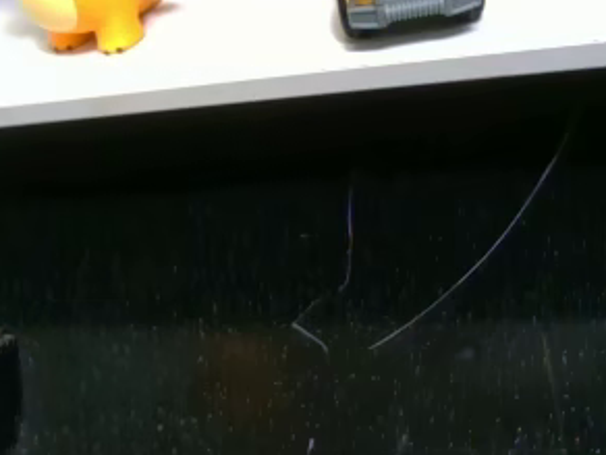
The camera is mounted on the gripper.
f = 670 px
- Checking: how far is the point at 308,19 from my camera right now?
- 33.7cm
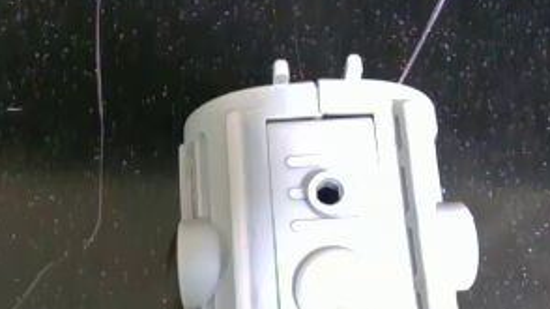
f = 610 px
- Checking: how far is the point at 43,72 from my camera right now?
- 18.0cm
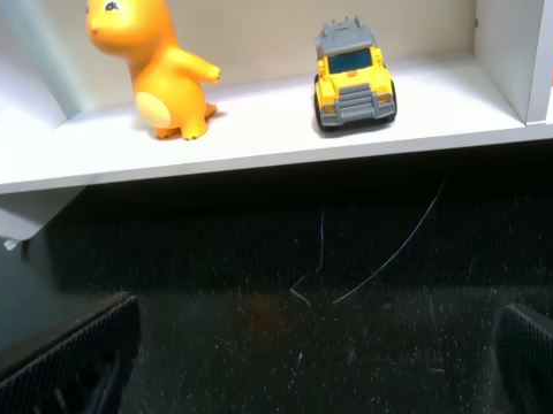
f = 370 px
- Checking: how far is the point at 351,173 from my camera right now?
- 41.6cm
